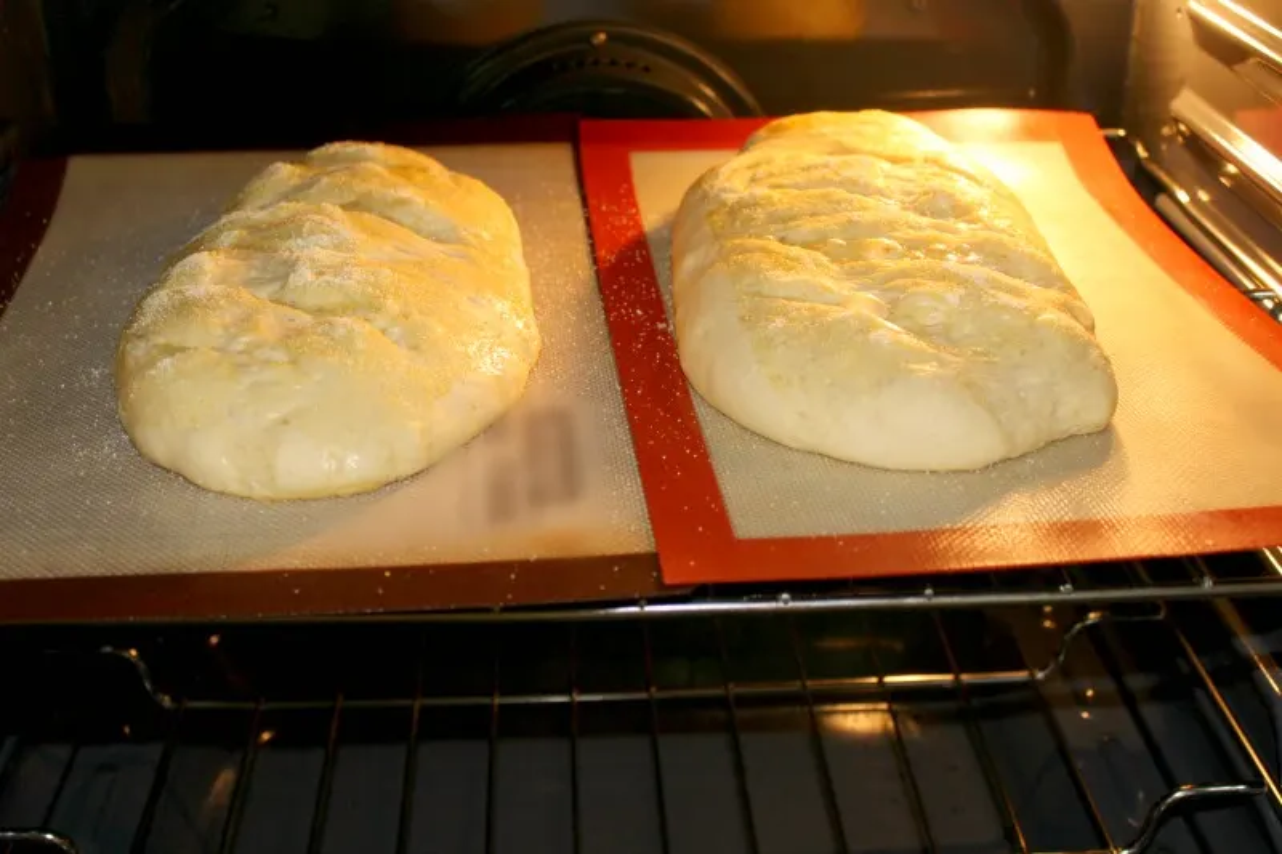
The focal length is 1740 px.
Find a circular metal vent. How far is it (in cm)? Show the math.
Pixel: (603, 76)
Opposite edges: (465, 69), (744, 85)
Apparent size = √((744 - 465)² + (85 - 69)²) = 279 px
True size ≈ 16.7 cm
Distance = focal length · true size / apparent size = 1740 · 16.7 / 279 = 104.2 cm
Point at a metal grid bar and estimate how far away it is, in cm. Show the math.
Pixel: (858, 595)
Opposite edges: (12, 624), (1281, 576)
Apparent size = √((1281 - 12)² + (624 - 576)²) = 1270 px
True size ≈ 53.9 cm
Distance = focal length · true size / apparent size = 1740 · 53.9 / 1270 = 73.8 cm
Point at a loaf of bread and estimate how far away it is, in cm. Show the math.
Pixel: (880, 300)
Opposite edges: (678, 210), (1114, 409)
Apparent size = √((1114 - 678)² + (409 - 210)²) = 479 px
True size ≈ 23.5 cm
Distance = focal length · true size / apparent size = 1740 · 23.5 / 479 = 85.4 cm
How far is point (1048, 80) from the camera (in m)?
1.054
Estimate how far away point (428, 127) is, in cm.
104.1
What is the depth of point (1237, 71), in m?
0.934
